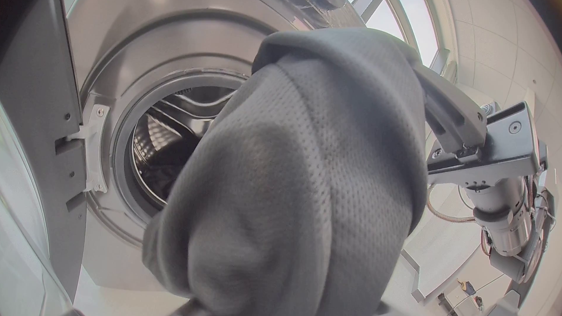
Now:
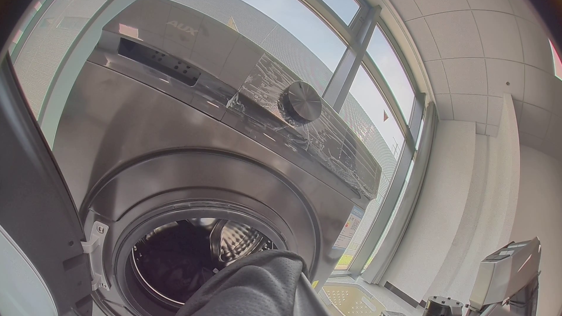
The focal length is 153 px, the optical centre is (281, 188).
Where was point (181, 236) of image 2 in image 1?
[182, 149]
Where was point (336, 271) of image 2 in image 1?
hidden
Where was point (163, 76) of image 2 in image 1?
out of view
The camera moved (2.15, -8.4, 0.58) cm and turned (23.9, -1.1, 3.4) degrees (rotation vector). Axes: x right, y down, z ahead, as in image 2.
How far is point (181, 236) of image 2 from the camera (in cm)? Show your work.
Match in image 1: (182, 149)
Lens distortion: too large to triangulate
Estimated depth ≈ 44.2 cm
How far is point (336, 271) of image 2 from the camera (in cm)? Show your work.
Match in image 1: hidden, so can't triangulate
Estimated depth ≈ 160.4 cm
